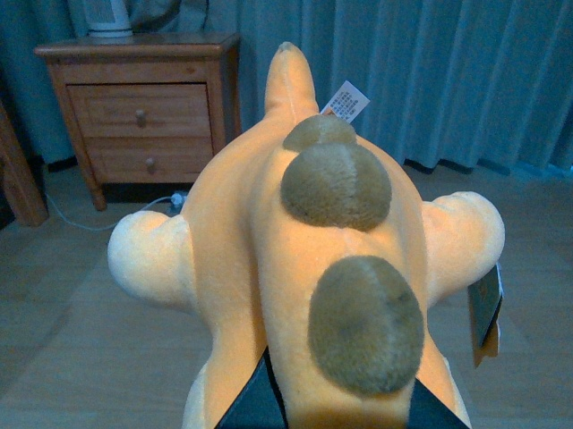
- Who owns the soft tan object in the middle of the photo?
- I can't tell who owns it from the photo.
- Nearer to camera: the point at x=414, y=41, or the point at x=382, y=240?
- the point at x=382, y=240
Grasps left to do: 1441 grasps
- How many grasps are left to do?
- There are 1441 grasps left to do.
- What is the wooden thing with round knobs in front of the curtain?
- It is a wooden chest of drawers.
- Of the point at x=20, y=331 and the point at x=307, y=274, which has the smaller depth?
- the point at x=307, y=274
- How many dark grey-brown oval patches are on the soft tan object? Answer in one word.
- Two
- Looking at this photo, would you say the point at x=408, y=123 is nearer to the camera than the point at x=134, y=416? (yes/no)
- no
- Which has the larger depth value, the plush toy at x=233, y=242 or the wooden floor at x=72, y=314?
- the wooden floor
